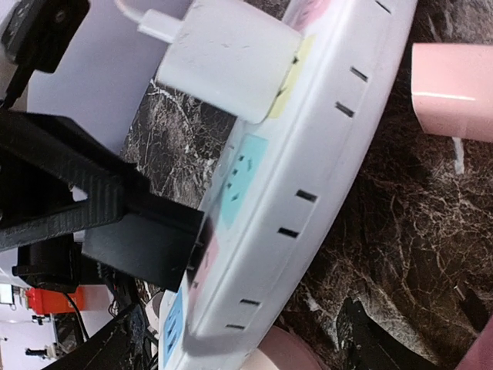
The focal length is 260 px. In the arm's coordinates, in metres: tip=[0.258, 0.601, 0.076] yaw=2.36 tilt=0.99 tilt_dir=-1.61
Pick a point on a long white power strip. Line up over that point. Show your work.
Long white power strip: at (286, 171)
Going straight down, the gripper lands at: (240, 319)
Error right in the image ≈ 0.031 m
Error up in the image ≈ 0.051 m
Image right, in the arm's axes = (cos(yaw), sin(yaw)) = (cos(2.36), sin(2.36)) = (-0.710, 0.704)
Image up, in the arm's axes = (-sin(yaw), cos(yaw)) = (-0.704, -0.710)
Move = error right · image right + error up · image up = 0.031 · (-0.710, 0.704) + 0.051 · (-0.704, -0.710) = (-0.058, -0.014) m
Target = tip + move = (0.258, 0.601) + (-0.058, -0.014) = (0.200, 0.587) m
Length of the move = √((-0.058)² + (-0.014)²) = 0.060 m
Lined up already (within 0.02 m)? 0.060 ≥ 0.02, so no
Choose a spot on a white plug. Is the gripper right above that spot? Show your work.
White plug: at (229, 55)
Going straight down, the gripper lands at: (240, 319)
Error right in the image ≈ 0.019 m (measured in the arm's xy plane; from this camera angle, the point appears left of the landing spot)
Error up in the image ≈ 0.093 m
Image right, in the arm's axes = (cos(yaw), sin(yaw)) = (cos(2.36), sin(2.36)) = (-0.710, 0.704)
Image up, in the arm's axes = (-sin(yaw), cos(yaw)) = (-0.704, -0.710)
Move = error right · image right + error up · image up = 0.019 · (-0.710, 0.704) + 0.093 · (-0.704, -0.710) = (-0.079, -0.053) m
Target = tip + move = (0.258, 0.601) + (-0.079, -0.053) = (0.179, 0.548) m
Length of the move = √((-0.079)² + (-0.053)²) = 0.095 m
Lined up (within 0.02 m)? 0.095 ≥ 0.02, so no
